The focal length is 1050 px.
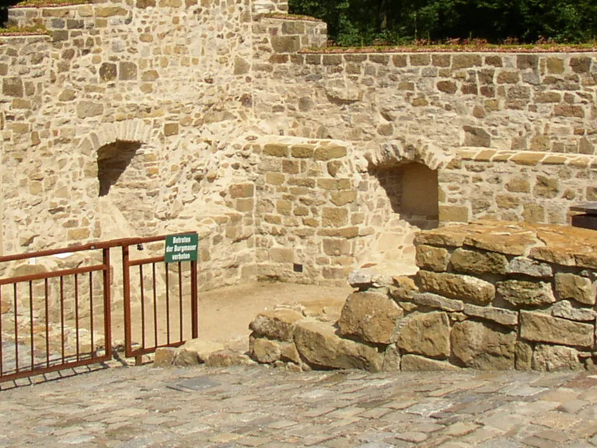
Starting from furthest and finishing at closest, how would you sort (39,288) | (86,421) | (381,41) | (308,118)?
(381,41) → (308,118) → (39,288) → (86,421)

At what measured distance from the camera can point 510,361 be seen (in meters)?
6.03

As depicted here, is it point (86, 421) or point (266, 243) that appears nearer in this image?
point (86, 421)

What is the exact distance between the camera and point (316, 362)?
744cm

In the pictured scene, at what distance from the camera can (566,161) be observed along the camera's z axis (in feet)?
42.0

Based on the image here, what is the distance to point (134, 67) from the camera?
14049mm

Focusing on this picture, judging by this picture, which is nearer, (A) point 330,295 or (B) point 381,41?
(A) point 330,295

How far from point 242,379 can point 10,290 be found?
579 cm

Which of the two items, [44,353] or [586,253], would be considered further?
[44,353]

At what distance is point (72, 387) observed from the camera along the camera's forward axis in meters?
8.03

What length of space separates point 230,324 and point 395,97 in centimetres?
389

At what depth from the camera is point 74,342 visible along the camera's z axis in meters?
10.8

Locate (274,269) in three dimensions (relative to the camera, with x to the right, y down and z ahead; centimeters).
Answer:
(-35, 66, 1550)

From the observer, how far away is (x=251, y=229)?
1554cm

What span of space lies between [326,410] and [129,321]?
12.4ft

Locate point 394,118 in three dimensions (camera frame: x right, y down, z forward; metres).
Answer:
(1.32, -1.46, 14.57)

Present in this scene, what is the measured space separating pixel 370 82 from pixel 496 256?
8.92 metres

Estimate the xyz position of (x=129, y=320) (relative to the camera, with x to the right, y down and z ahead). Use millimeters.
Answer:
(-1488, 841, 9286)

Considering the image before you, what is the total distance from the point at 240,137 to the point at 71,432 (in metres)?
9.65

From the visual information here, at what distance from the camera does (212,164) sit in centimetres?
1515

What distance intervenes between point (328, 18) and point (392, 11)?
4.80 metres

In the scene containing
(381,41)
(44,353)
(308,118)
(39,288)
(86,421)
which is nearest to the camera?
(86,421)

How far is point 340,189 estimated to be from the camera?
48.2ft
